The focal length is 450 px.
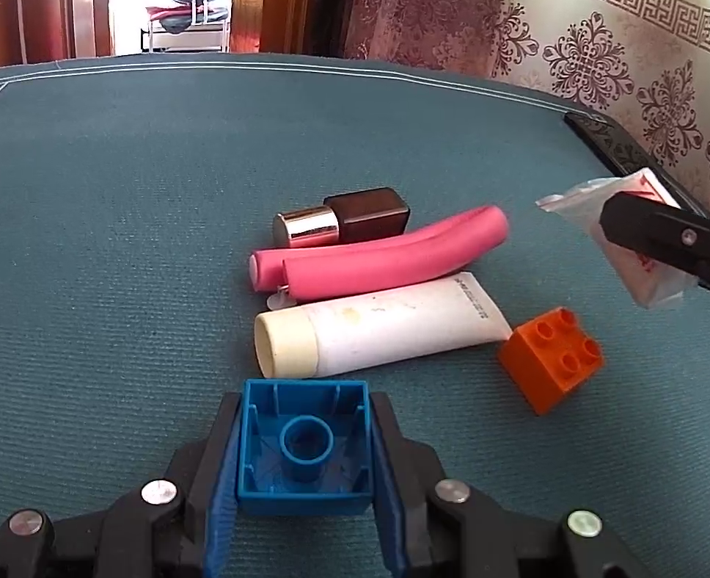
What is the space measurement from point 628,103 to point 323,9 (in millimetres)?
535

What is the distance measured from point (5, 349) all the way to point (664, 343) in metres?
0.30

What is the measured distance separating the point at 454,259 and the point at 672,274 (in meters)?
0.09

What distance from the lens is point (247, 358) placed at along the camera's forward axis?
0.15 metres

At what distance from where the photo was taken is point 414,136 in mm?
299

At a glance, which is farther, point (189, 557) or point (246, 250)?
point (246, 250)

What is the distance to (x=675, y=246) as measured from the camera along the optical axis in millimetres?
129

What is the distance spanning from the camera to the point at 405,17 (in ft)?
1.76

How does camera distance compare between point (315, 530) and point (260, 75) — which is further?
point (260, 75)

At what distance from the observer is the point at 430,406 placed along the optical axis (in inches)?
5.87

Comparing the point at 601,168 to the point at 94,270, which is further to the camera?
the point at 601,168

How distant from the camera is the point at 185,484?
0.265ft

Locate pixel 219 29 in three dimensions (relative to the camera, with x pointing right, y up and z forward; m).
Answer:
(-0.817, 1.665, 2.432)

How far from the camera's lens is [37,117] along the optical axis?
0.25 metres

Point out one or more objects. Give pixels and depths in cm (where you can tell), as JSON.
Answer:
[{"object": "white cream tube", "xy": [371, 330], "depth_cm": 14.2}, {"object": "brown-capped lipstick", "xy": [345, 220], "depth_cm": 17.9}, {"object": "orange toy brick", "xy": [551, 360], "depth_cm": 15.2}, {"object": "blue toy brick", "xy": [305, 448]}, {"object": "pink foam tube", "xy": [378, 261], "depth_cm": 16.1}]

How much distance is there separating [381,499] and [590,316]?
159 mm

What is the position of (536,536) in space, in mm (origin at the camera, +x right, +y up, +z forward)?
(36, -47, 72)

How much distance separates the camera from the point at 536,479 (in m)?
0.14
